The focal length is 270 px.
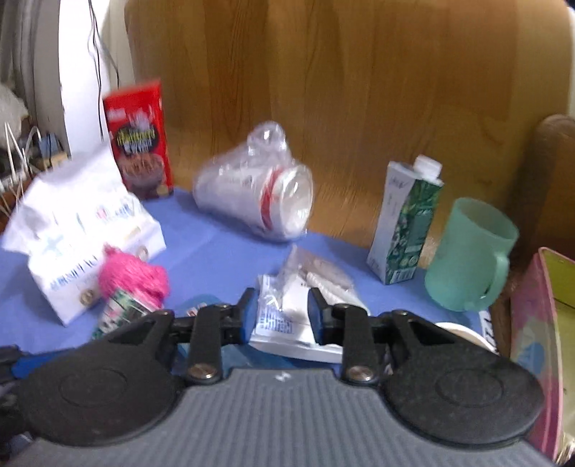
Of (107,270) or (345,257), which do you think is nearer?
(107,270)

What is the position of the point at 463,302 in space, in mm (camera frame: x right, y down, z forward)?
(174, 66, 214)

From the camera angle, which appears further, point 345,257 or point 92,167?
point 345,257

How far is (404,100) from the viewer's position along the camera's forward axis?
25.3cm

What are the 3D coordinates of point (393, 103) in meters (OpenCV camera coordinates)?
(0.124, -0.151, 0.263)

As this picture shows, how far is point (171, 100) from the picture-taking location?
43.1 centimetres

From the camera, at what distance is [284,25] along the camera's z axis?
0.873ft

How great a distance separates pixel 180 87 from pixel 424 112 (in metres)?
0.402

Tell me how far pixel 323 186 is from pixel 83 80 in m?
0.646

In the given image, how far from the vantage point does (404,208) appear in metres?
0.221

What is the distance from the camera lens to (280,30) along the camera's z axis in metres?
0.272

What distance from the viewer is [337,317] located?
0.318 feet

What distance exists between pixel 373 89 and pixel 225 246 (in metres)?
0.254

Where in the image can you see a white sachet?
(284, 320)

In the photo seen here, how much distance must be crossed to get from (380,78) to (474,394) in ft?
1.014

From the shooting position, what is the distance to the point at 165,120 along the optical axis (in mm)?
464

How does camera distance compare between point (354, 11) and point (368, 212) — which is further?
point (368, 212)

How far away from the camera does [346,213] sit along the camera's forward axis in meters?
0.347
